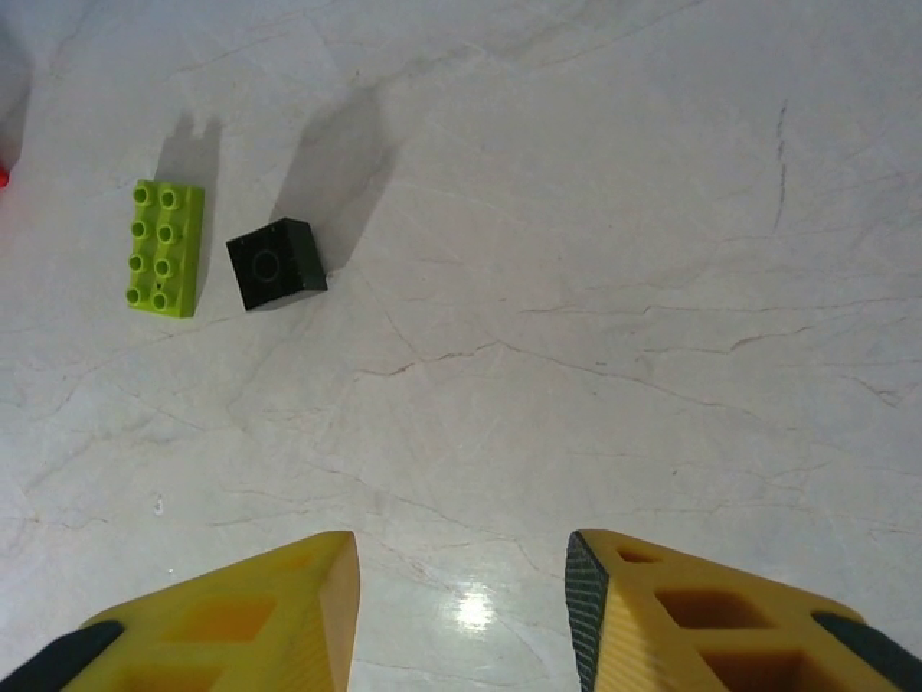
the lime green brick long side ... 6.1 centimetres.
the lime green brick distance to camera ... 26.2 centimetres.
